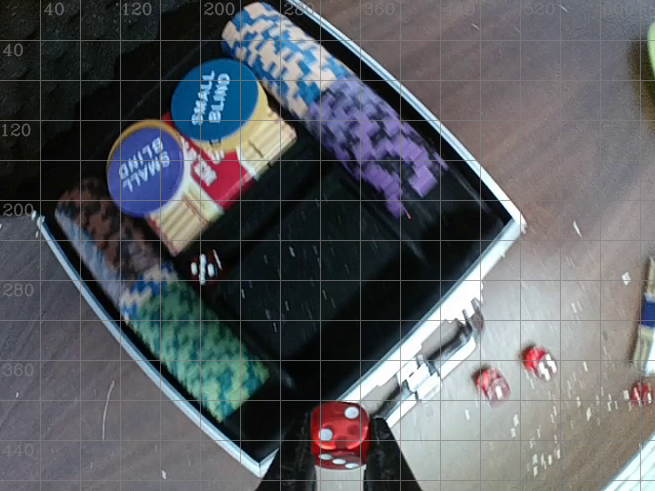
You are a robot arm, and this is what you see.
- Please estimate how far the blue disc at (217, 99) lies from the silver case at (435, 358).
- 0.191 m
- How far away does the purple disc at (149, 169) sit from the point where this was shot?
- 0.155 m
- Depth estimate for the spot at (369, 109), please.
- 0.151 m
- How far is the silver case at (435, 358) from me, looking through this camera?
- 0.195 m
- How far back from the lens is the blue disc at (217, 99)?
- 0.160 m
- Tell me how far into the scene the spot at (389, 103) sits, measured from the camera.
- 0.170 m
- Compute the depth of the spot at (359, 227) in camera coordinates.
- 0.191 m
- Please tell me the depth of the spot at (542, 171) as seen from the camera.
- 0.199 m
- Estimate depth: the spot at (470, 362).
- 0.200 m
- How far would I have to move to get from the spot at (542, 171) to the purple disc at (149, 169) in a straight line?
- 0.239 m
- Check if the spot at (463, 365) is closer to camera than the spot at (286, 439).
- No
